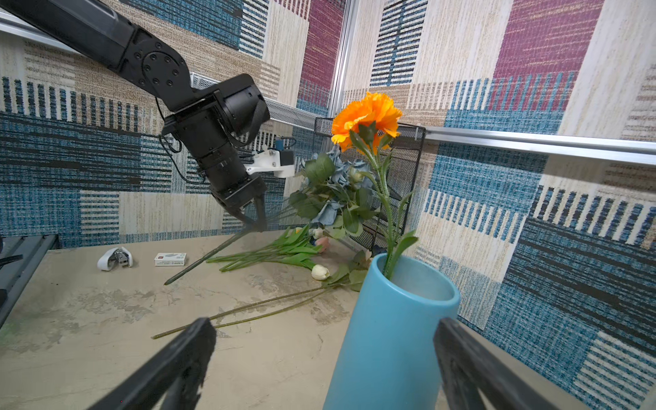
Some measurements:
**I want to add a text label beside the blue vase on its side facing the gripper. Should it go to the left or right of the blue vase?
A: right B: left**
B

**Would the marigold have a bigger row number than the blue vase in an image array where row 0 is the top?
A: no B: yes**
A

